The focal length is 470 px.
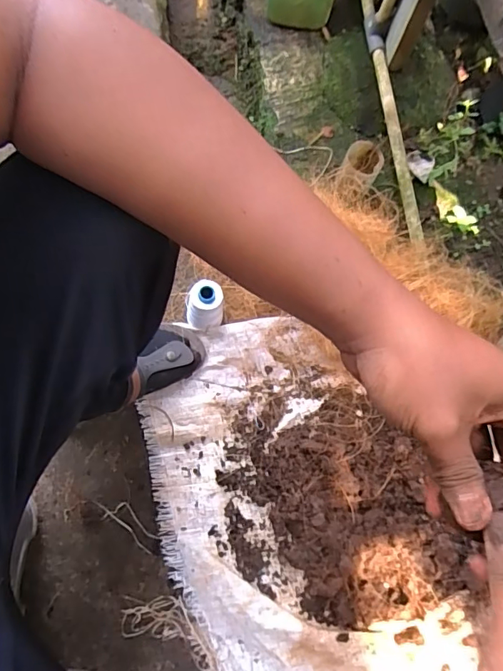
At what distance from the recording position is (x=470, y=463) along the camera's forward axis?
10.37 inches

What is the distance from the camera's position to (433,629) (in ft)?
2.19

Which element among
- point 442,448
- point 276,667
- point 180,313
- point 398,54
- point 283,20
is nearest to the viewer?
point 442,448

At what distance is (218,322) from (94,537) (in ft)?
1.21

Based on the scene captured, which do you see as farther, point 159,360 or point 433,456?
point 159,360

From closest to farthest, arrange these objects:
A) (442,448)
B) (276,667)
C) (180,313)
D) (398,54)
(442,448) < (276,667) < (180,313) < (398,54)

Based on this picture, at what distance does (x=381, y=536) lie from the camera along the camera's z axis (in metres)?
0.69

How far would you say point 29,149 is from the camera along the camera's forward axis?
0.846 ft

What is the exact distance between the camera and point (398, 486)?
2.376 ft

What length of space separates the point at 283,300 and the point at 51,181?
0.16m

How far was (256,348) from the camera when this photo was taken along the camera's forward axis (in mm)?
762

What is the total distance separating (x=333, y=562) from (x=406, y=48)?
34.20 inches

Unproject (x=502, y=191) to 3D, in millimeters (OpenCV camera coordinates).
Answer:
(459, -264, 906)

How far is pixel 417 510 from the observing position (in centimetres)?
71.6

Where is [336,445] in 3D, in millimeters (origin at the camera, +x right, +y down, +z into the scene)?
(125, 168, 722)

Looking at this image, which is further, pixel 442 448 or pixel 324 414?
pixel 324 414

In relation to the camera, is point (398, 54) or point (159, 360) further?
point (398, 54)

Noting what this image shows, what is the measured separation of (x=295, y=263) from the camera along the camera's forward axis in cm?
25.6

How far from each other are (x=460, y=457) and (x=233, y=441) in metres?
0.50

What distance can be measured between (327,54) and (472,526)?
0.96m

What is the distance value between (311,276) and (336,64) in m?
0.85

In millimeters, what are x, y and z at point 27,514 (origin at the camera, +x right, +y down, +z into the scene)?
(-311, 247, 628)

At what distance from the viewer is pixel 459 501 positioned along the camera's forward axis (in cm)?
26.2
